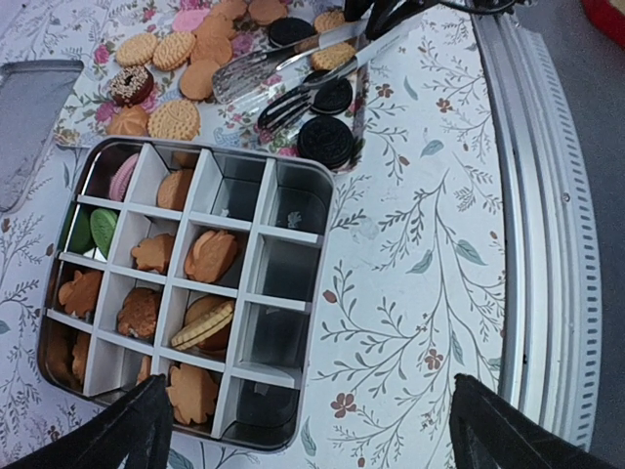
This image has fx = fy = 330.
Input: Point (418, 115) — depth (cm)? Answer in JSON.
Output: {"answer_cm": 29.3}
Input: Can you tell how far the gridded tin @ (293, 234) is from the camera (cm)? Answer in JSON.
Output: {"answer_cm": 20.1}
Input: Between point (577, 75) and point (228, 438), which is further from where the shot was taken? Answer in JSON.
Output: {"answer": "point (577, 75)"}
